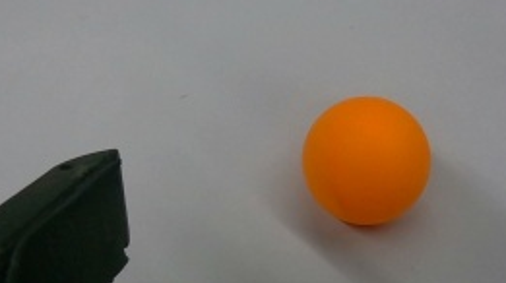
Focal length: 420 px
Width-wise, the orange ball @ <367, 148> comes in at 3.8 centimeters.
